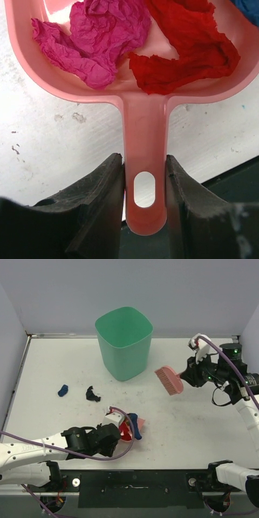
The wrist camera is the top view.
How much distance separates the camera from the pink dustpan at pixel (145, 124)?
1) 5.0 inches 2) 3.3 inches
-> 1
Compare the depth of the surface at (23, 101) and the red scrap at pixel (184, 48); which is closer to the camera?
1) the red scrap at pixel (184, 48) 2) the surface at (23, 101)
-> 1
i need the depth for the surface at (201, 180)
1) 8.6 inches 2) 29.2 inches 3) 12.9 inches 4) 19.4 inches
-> 1
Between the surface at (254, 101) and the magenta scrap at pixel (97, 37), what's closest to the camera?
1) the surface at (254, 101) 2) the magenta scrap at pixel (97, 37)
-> 2
